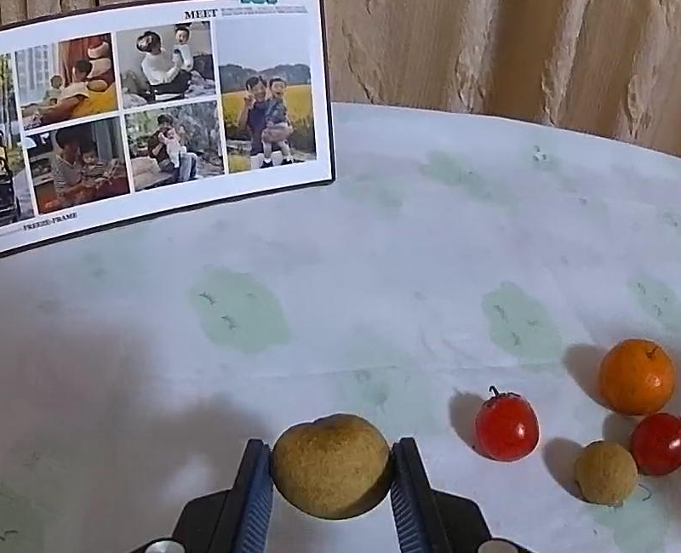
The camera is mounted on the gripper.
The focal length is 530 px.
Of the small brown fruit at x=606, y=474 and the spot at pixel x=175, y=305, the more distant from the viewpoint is the spot at pixel x=175, y=305.
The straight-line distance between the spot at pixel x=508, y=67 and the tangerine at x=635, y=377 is 24.3 inches.
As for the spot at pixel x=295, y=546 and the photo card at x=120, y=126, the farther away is the photo card at x=120, y=126.
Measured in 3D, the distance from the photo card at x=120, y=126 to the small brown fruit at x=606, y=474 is 12.8 inches.
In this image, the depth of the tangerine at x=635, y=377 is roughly 8.5 inches.
